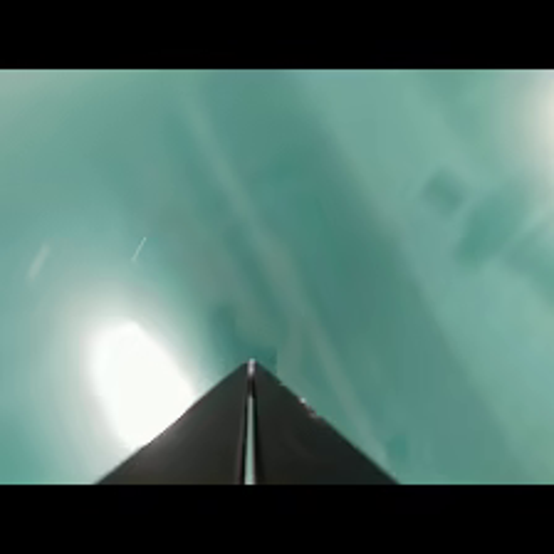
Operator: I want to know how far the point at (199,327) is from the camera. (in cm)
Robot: 42.7 cm
